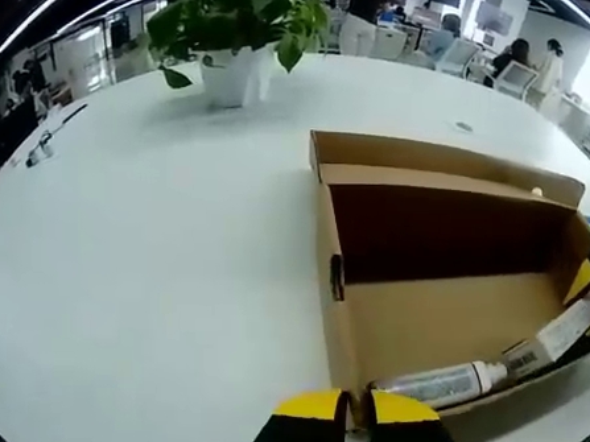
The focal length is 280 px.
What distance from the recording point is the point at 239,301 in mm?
230

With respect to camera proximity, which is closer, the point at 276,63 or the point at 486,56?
the point at 276,63

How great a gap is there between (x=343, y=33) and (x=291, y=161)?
2.66 meters

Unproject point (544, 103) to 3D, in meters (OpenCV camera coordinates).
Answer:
(3.002, -1.727, 2.265)

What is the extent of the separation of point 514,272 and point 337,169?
238 mm

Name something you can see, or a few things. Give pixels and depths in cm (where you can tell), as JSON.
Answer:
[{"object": "potted plant", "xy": [236, 31]}, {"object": "white desk", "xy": [133, 261], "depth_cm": 26.3}]

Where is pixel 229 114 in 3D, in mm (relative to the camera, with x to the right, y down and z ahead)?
(-134, -205, 499)

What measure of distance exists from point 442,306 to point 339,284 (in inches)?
5.46

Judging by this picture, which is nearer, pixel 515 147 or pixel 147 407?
pixel 147 407

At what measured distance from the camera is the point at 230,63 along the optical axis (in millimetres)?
438

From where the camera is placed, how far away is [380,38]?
92.19 inches

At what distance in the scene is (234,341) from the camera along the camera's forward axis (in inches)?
8.06

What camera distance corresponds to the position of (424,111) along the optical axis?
543 mm

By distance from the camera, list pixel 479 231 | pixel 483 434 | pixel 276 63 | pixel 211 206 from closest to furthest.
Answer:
pixel 483 434, pixel 479 231, pixel 211 206, pixel 276 63

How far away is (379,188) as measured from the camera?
18.2 cm

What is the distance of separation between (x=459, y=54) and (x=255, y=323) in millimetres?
2878

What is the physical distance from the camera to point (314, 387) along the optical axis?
176mm

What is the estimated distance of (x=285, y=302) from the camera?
22.8 centimetres
